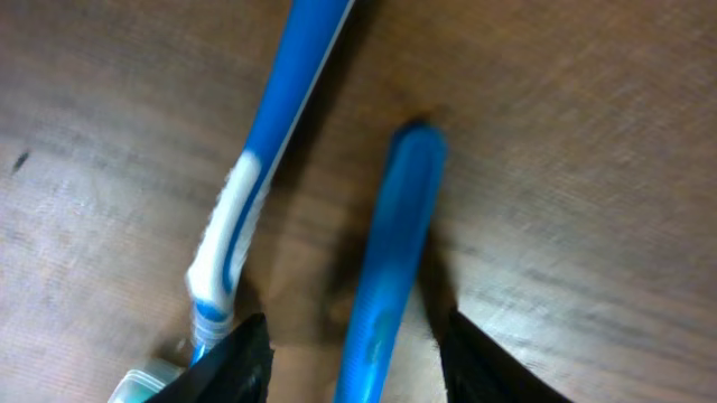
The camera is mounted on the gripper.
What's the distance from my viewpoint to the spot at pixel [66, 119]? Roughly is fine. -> 8 cm, roughly.
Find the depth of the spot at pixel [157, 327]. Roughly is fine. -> Looks like 10 cm.
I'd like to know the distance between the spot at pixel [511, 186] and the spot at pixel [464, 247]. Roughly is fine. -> I'd say 2 cm.
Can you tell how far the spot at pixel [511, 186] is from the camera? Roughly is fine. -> Depth: 8 cm.
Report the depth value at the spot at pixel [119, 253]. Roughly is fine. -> I'd estimate 9 cm.
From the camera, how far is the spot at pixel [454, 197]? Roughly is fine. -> About 8 cm.
